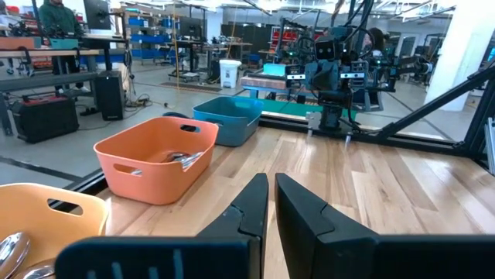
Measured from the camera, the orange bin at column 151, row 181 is 35.4cm away.
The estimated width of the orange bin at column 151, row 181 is 20.3cm.
